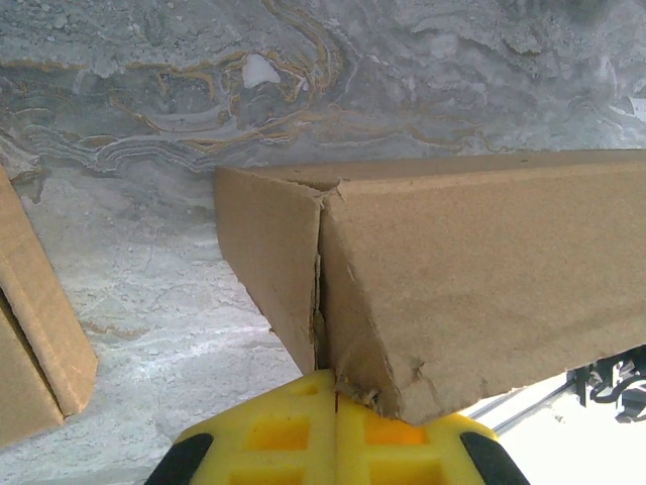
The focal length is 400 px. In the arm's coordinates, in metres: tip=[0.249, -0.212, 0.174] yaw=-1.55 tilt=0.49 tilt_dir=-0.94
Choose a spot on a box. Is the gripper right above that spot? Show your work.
Box: pixel (449, 282)
Going straight down, the gripper lands at: (302, 354)
Gap right in the image ≈ 0.020 m
Gap up in the image ≈ 0.028 m
Image right, in the arm's axes = (cos(yaw), sin(yaw)) = (cos(-1.55), sin(-1.55)) = (0.021, -1.000)
Image up, in the arm's axes = (-sin(yaw), cos(yaw)) = (1.000, 0.021)
Move = gap right · image right + gap up · image up = 0.020 · (0.021, -1.000) + 0.028 · (1.000, 0.021) = (0.028, -0.019) m
New position = tip + move = (0.249, -0.212) + (0.028, -0.019) = (0.277, -0.231) m
Length of the move = √(0.028² + (-0.019)²) = 0.034 m
Lined up (within 0.02 m)? 0.034 ≥ 0.02, so no
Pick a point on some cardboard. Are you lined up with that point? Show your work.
Cardboard: pixel (47, 359)
Going straight down, the gripper lands at: (302, 354)
Gap right in the image ≈ -0.085 m
Gap up in the image ≈ -0.027 m
Image right, in the arm's axes = (cos(yaw), sin(yaw)) = (cos(-1.55), sin(-1.55)) = (0.021, -1.000)
Image up, in the arm's axes = (-sin(yaw), cos(yaw)) = (1.000, 0.021)
Move = gap right · image right + gap up · image up = -0.085 · (0.021, -1.000) + (-0.027) · (1.000, 0.021) = (-0.029, 0.084) m
New position = tip + move = (0.249, -0.212) + (-0.029, 0.084) = (0.220, -0.128) m
Length of the move = √((-0.029)² + 0.084²) = 0.089 m
Lined up (within 0.02 m)? 0.089 ≥ 0.02, so no
